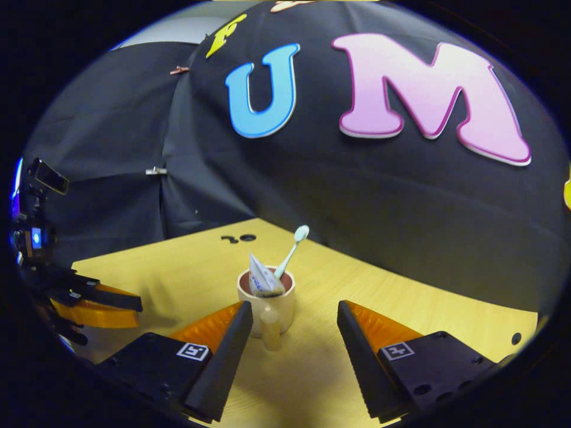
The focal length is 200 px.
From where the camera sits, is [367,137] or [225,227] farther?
[225,227]

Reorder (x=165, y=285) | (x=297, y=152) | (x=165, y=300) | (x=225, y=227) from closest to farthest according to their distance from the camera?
(x=165, y=300) → (x=165, y=285) → (x=297, y=152) → (x=225, y=227)

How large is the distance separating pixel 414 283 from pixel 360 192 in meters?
0.266

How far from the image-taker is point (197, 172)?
80.5cm

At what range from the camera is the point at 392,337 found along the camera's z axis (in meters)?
0.073

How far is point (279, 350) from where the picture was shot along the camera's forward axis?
0.639 ft

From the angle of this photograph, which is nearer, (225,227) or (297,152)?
(297,152)

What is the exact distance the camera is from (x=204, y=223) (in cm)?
85.7

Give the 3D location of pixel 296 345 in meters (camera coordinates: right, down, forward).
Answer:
(0.013, 0.204, 0.203)

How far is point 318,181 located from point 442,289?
0.418m

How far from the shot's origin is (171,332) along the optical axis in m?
0.201

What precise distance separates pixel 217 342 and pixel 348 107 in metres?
0.417

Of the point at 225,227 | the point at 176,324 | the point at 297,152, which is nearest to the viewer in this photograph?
the point at 176,324

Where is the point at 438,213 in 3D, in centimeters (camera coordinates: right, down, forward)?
(27.2, -0.4, 26.0)

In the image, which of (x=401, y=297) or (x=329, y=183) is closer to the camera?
(x=401, y=297)

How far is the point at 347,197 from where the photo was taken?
1.307ft

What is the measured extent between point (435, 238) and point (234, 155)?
647 mm

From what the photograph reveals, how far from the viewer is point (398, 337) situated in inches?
2.82

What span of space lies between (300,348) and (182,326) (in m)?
0.185

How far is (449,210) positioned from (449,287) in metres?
0.206

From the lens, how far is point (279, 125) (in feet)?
1.443

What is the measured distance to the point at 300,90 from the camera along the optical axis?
1.157ft

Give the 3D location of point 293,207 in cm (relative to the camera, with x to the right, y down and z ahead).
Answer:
(2.3, -2.1, 55.2)
